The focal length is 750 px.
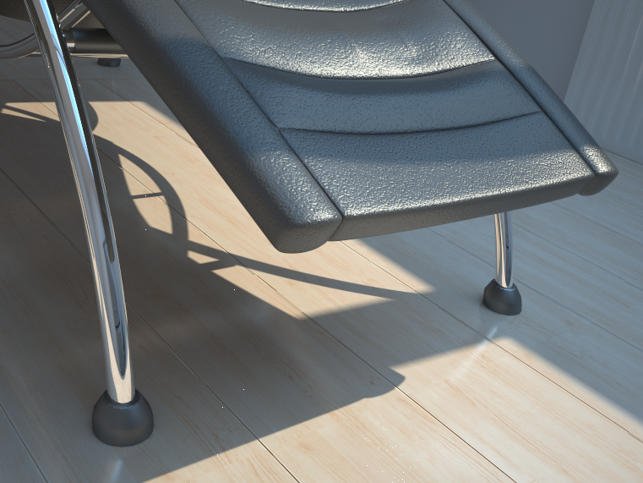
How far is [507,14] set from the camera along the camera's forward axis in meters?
3.00

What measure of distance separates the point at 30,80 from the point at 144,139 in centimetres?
55

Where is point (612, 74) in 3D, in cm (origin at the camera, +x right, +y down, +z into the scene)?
(100, -57, 257)

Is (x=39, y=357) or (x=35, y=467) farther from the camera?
(x=39, y=357)

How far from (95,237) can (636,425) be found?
2.71ft

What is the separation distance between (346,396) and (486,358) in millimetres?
283

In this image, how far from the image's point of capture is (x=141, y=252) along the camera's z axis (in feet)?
4.48

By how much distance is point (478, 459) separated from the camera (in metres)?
0.99

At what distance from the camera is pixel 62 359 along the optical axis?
1041mm

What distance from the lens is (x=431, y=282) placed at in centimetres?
145

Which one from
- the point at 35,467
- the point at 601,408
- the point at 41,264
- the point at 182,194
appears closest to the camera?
the point at 35,467

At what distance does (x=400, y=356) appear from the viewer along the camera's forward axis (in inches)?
46.7

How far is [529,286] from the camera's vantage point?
1503 millimetres

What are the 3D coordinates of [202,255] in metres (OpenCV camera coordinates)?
(-0.22, 0.03, 1.40)

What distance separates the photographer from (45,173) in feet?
5.32

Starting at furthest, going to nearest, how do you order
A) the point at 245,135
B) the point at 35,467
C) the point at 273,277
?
the point at 273,277, the point at 35,467, the point at 245,135

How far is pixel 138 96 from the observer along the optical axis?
227cm

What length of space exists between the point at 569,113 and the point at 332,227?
565 mm

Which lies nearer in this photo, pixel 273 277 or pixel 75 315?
pixel 75 315

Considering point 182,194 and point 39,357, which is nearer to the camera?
point 39,357

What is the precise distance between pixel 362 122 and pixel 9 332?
0.59 metres

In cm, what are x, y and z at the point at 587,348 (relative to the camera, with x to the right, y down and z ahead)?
(47, 19, 131)

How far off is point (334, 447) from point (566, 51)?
2.29 m
